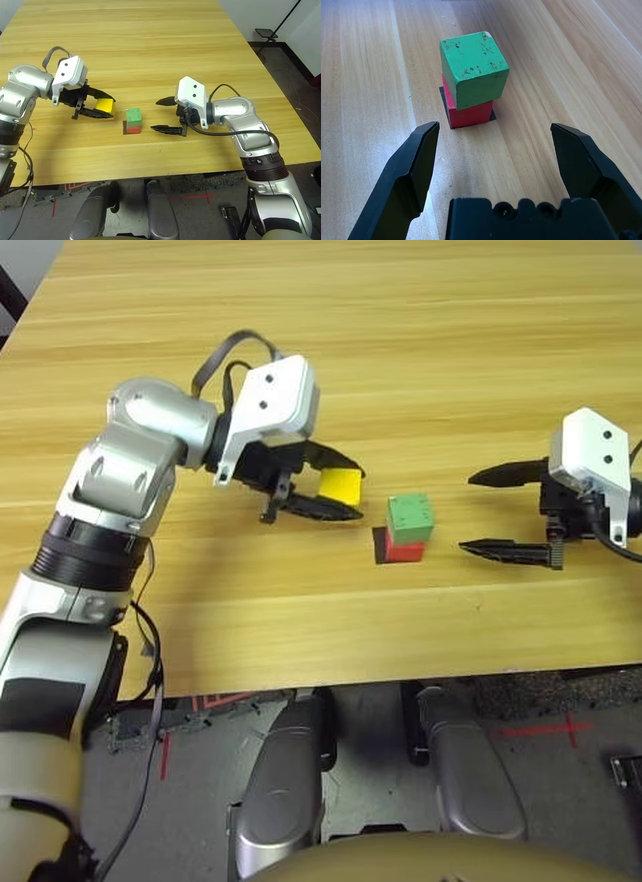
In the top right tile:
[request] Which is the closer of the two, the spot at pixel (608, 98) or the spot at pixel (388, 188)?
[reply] That would be the spot at pixel (388, 188).
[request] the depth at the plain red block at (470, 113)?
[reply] The depth is 18.1 centimetres.
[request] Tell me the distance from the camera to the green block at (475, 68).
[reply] Roughly 13.9 centimetres.
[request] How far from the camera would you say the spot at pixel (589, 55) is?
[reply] It's 26.1 centimetres away.
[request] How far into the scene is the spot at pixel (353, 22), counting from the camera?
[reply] That's 25.5 centimetres.
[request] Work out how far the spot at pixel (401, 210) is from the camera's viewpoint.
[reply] Roughly 7.9 centimetres from the viewpoint.
